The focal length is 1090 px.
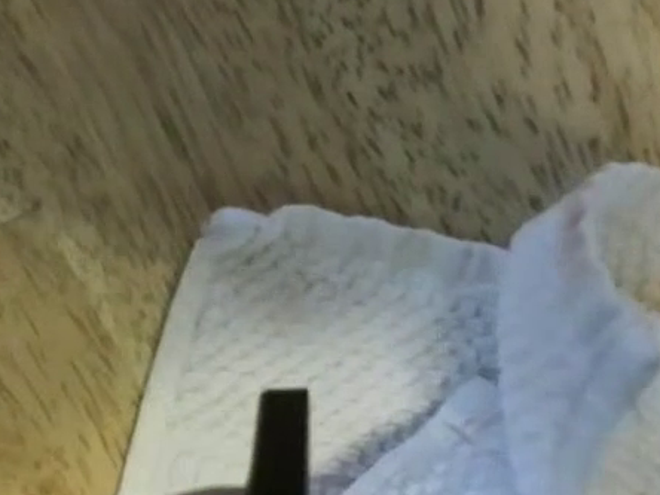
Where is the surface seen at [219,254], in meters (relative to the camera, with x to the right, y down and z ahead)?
(-0.023, 0.002, 0.221)

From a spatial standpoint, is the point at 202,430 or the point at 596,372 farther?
the point at 202,430

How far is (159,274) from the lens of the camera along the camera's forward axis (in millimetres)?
226

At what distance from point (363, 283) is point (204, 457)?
52 millimetres

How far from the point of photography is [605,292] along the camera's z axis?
201 millimetres

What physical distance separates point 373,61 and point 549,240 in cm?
4.9

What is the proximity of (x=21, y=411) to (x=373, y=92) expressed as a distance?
0.101 m

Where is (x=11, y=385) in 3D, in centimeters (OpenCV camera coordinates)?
(-6.8, 3.0, 23.1)

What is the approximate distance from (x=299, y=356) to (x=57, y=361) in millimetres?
51

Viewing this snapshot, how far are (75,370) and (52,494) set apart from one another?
0.099 ft

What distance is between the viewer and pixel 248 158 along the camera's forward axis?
22.0cm

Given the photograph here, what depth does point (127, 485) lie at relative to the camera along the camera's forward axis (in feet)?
0.776

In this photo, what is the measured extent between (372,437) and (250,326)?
37mm

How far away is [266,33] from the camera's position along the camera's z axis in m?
0.213

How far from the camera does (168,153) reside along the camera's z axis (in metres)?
0.219

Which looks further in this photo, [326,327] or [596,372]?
[326,327]

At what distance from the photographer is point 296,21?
213 millimetres

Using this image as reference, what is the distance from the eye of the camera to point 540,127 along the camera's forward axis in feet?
0.722

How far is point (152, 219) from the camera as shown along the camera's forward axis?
0.223 meters

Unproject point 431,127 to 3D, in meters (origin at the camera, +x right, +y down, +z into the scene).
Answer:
(0.020, -0.024, 0.219)

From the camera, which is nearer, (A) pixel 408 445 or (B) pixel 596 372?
(B) pixel 596 372
